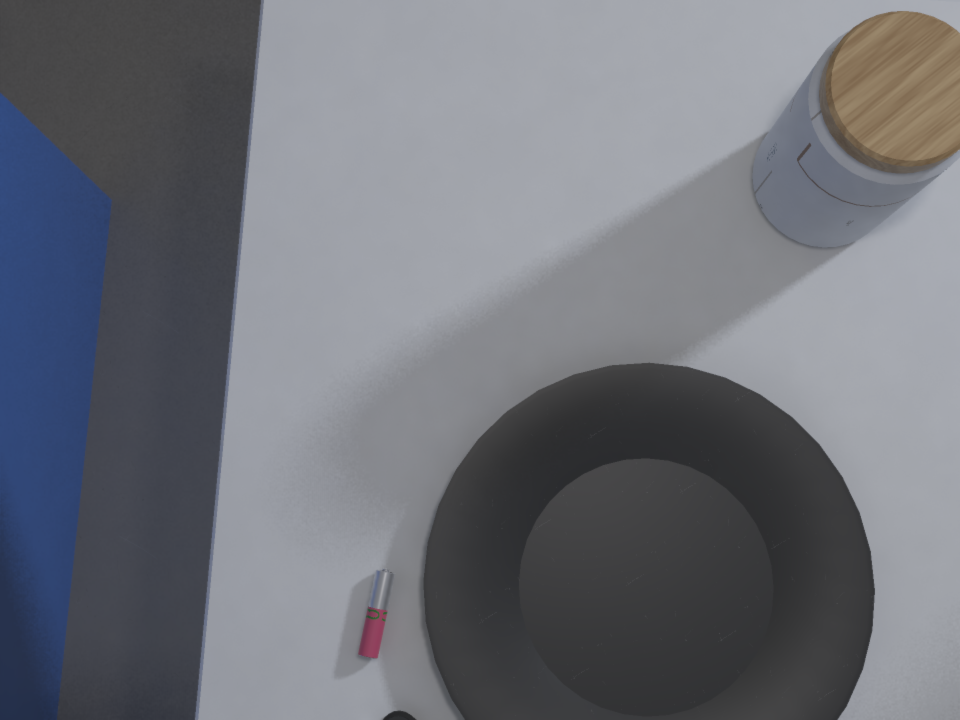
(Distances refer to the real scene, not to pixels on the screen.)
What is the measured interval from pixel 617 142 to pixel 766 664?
0.940 ft

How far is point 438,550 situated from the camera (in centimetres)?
69.0

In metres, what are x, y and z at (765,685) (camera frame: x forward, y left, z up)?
(0.688, -0.145, -0.165)

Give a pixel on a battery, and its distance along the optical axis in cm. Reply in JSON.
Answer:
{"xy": [376, 613], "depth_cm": 69.0}

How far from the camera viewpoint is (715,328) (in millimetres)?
722

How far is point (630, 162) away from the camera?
735mm

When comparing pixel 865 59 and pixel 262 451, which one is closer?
pixel 865 59

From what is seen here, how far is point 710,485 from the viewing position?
70.6 cm

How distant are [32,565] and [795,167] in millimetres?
826

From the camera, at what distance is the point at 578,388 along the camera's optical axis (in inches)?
27.65

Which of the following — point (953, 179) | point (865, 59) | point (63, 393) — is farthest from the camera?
point (63, 393)

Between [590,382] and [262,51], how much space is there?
0.841ft

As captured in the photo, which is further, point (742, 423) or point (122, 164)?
point (122, 164)

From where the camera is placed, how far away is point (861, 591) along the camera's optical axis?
68.8 centimetres

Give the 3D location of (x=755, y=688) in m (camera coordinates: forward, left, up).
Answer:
(0.689, -0.140, -0.167)

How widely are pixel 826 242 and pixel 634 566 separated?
0.648 feet

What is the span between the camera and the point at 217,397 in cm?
134.5

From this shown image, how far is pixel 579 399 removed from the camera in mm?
703
